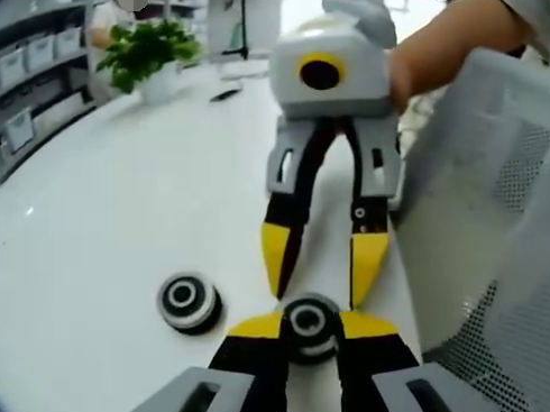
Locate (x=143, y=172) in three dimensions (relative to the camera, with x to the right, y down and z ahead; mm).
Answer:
(-195, -47, 310)

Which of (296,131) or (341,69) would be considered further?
(296,131)

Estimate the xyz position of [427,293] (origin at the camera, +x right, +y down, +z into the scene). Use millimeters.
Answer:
(123, 74, 158)

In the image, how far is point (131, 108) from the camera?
698mm

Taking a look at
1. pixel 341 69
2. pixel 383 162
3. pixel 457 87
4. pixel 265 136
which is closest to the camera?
pixel 341 69

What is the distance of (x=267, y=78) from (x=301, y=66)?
31.90 inches

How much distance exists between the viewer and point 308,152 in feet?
0.547

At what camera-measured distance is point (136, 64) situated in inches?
21.24

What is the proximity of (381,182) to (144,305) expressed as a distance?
190mm

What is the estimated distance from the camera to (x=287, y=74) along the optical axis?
0.407 ft

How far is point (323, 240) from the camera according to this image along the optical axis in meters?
0.193

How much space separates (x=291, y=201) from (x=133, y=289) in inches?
5.82

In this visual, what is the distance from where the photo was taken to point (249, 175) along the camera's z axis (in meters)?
0.277

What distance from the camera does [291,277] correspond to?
0.168m

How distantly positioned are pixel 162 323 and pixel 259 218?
12.6 centimetres

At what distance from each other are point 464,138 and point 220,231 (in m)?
0.234

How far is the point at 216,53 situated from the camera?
4.000 metres

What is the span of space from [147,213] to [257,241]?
13.3 centimetres

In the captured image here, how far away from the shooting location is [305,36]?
105 millimetres

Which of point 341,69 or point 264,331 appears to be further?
point 341,69

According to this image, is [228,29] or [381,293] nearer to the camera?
[381,293]

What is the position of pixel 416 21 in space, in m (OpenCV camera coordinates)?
(2.696, -3.760, 3.079)

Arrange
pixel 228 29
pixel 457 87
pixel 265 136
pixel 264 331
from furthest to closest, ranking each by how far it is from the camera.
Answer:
1. pixel 228 29
2. pixel 265 136
3. pixel 457 87
4. pixel 264 331
